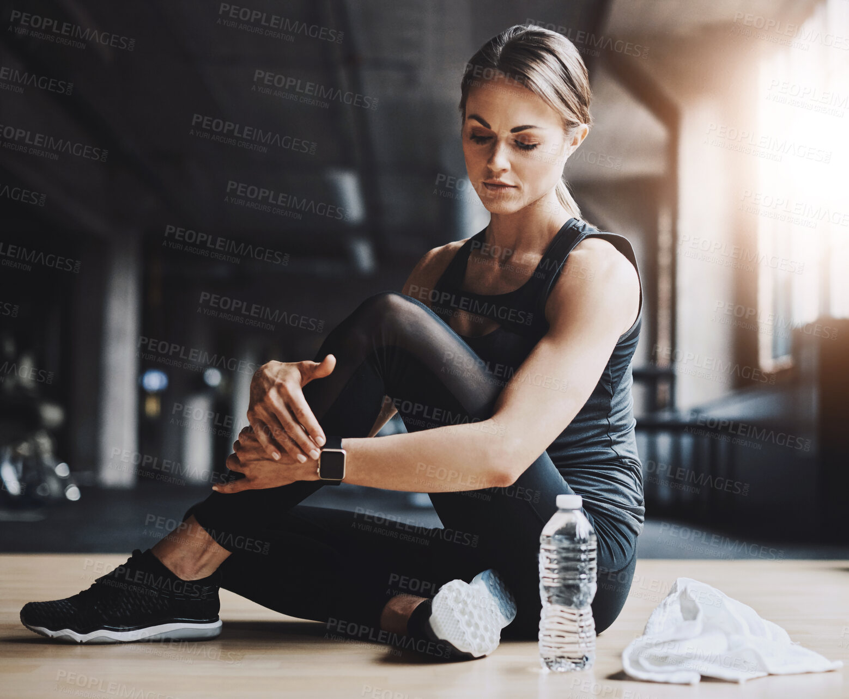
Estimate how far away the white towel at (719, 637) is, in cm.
134.1
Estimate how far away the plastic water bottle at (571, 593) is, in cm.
132.9
